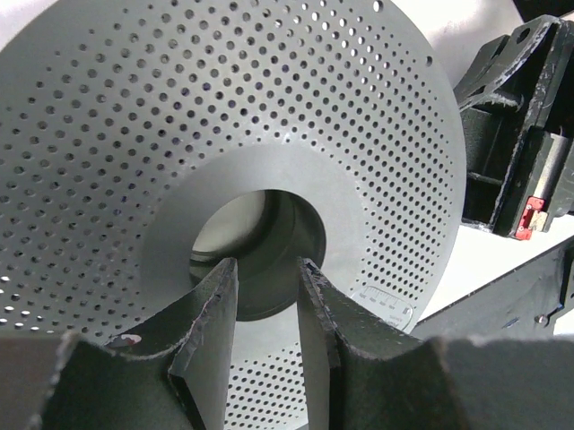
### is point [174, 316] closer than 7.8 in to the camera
Yes

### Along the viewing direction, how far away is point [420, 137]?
The depth is 16.1 cm.

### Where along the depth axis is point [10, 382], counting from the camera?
Approximately 3.0 cm.

